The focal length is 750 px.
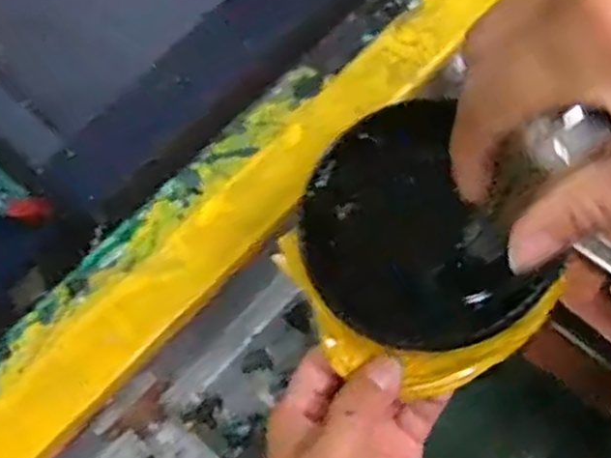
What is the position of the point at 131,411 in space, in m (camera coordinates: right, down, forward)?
(-0.135, 0.148, 0.648)

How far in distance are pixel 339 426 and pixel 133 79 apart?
1.213 feet

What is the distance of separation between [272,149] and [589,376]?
0.747 m

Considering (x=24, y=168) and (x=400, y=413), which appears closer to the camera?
(x=400, y=413)

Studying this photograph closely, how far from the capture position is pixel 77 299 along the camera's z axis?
1.719 ft

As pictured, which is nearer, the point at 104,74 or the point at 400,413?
the point at 400,413

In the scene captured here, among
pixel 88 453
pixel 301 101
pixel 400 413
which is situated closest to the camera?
pixel 400 413

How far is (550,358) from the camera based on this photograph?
107.6cm

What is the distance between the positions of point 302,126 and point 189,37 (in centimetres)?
15.1

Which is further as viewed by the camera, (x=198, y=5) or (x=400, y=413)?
(x=198, y=5)

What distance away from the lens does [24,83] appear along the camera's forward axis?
0.623 meters

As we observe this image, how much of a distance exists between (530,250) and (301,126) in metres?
0.315

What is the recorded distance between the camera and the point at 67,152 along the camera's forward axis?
605 mm

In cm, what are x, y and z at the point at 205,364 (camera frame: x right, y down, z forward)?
(-8.5, 12.2, 70.7)

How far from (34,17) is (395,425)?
444 millimetres

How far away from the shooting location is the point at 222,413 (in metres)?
0.707

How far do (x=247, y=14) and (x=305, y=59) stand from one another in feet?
0.253

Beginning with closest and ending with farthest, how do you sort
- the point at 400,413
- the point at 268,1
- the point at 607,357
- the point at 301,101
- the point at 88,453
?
the point at 400,413 → the point at 301,101 → the point at 268,1 → the point at 88,453 → the point at 607,357

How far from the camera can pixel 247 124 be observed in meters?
0.547

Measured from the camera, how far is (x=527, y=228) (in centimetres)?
20.8

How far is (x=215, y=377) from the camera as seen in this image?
70.7 cm

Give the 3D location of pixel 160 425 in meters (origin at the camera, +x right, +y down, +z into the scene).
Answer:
(-0.112, 0.159, 0.640)

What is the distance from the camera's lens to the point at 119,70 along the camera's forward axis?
615 mm
